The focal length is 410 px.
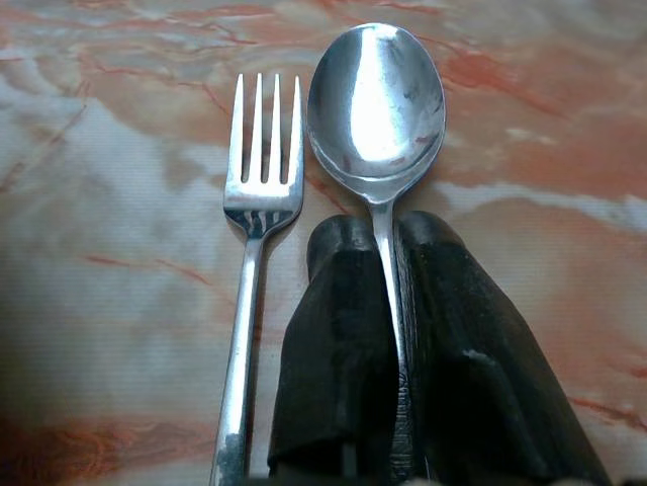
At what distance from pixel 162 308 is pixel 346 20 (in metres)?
0.15

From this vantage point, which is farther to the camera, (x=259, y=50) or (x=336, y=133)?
(x=259, y=50)

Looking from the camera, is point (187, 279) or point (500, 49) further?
point (500, 49)

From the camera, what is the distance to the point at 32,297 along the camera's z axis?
0.11m

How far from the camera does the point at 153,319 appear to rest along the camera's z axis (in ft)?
0.34

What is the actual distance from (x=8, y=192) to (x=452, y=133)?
0.15 m

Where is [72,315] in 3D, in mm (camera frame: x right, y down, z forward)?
(-65, 19, 104)

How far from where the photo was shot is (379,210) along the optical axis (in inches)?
4.75

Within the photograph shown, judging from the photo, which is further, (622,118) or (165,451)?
(622,118)

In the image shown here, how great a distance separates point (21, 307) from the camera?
0.343 feet

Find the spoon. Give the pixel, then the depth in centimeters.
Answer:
[376, 111], 12.5 centimeters

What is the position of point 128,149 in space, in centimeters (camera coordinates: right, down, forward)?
(-6.6, -3.1, 13.7)

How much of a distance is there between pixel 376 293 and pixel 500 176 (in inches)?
3.38

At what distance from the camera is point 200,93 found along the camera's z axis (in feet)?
0.51

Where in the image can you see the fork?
[257, 203]

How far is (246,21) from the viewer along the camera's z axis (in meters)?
0.18

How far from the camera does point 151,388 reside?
0.10 metres

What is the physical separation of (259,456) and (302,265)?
4.8 centimetres

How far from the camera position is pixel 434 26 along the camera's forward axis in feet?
0.61
